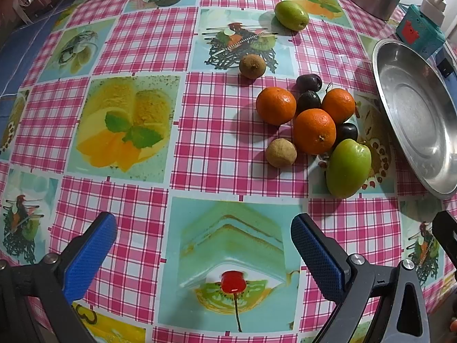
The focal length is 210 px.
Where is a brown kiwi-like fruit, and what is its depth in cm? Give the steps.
Position in the image: (281, 152)
Edges: (274, 167), (288, 140)
Apparent span = √((288 - 274)² + (167 - 140)²) = 30 px
Actual span ≈ 2.5 cm
Depth = focal length × actual span / apparent span = 210 × 2.5 / 30 = 17.5 cm
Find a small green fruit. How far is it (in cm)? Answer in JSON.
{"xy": [291, 15], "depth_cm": 19.9}
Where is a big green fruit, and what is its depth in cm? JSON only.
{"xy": [347, 168], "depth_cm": 13.6}
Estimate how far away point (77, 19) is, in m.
0.276
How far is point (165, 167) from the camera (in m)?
0.185
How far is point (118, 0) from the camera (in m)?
0.275
